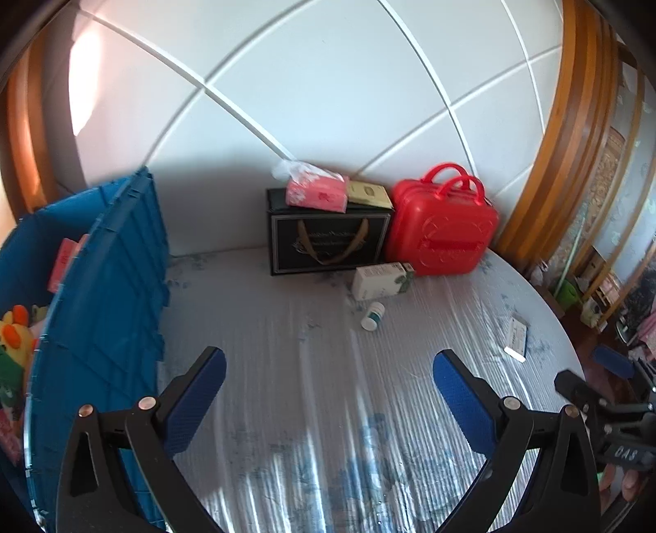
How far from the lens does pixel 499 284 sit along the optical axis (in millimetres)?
681

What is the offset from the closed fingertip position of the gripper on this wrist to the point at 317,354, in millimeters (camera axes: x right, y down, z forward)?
(-18, 113, 341)

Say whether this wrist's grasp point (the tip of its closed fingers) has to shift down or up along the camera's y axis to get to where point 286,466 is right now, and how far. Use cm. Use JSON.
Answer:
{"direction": "down", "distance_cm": 26.6}

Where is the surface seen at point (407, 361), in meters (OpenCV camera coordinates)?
(0.165, 0.172, 0.476)

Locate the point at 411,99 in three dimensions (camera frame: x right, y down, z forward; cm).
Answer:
(20.7, -43.8, 47.7)

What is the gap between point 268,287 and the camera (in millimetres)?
581

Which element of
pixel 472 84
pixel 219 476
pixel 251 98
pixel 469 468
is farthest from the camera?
pixel 472 84

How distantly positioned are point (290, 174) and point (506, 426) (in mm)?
504

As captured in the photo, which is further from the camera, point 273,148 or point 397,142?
point 397,142

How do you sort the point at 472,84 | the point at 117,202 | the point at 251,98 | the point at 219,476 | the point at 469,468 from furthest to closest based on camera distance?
the point at 472,84, the point at 251,98, the point at 469,468, the point at 219,476, the point at 117,202

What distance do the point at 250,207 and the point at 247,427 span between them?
1.622 ft

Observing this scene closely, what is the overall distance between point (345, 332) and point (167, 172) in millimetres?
549

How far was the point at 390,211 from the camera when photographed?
54.3 centimetres

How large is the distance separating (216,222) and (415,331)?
21.81 inches

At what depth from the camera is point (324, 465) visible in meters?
0.322

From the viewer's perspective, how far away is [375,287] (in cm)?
55.9

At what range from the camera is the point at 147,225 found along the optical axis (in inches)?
13.50

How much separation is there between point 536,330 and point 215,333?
867mm

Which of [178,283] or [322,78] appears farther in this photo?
[178,283]

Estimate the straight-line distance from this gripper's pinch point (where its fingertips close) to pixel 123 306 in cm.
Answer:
28.0

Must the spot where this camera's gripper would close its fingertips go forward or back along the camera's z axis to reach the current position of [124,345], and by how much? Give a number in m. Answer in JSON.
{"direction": "forward", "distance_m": 0.094}

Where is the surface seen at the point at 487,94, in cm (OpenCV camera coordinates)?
(46.4, -53.2, 46.7)

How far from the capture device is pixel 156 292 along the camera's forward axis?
1.174 ft

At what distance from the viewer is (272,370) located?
1.434ft

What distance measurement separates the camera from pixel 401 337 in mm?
517

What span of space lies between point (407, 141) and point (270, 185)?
0.371 m
